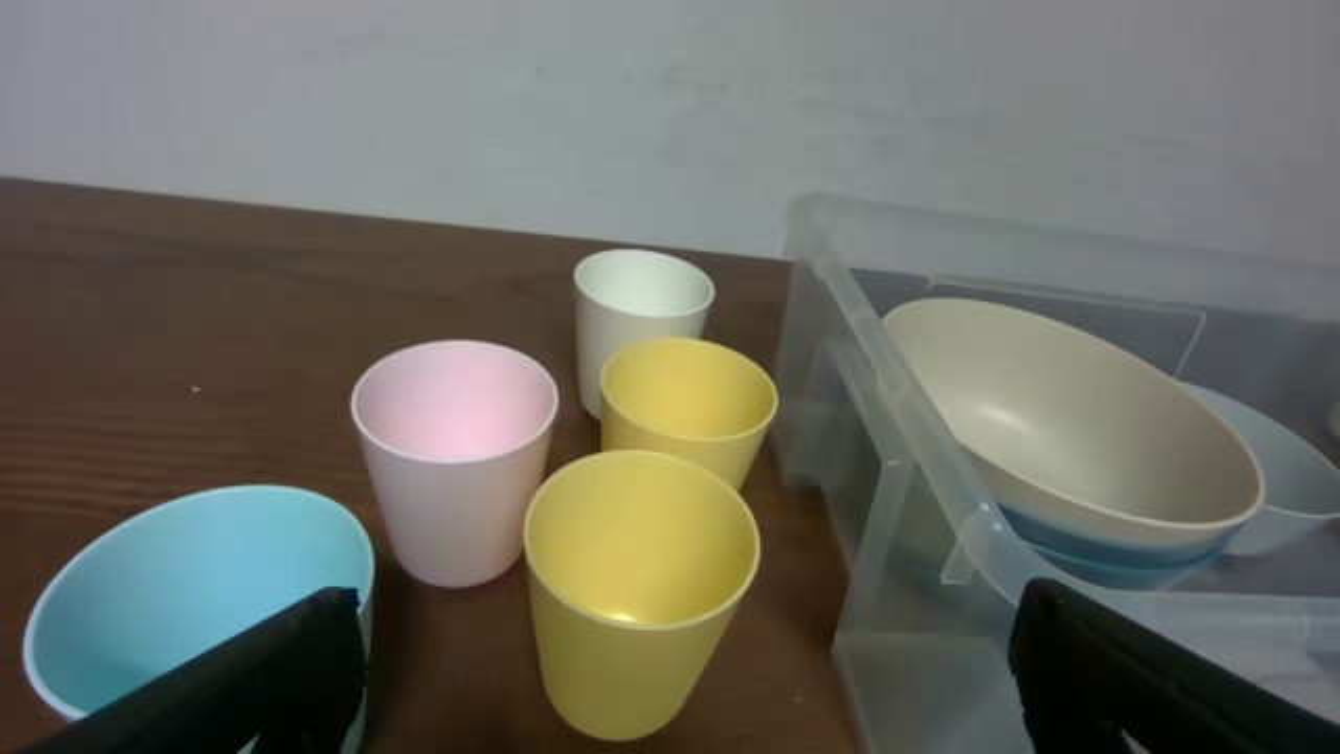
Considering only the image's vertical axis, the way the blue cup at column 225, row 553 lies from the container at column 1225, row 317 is down.
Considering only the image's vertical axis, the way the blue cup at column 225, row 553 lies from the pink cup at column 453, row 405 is down.
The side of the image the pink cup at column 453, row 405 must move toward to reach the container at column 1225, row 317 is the right.
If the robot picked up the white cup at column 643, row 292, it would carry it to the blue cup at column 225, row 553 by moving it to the left in the frame.
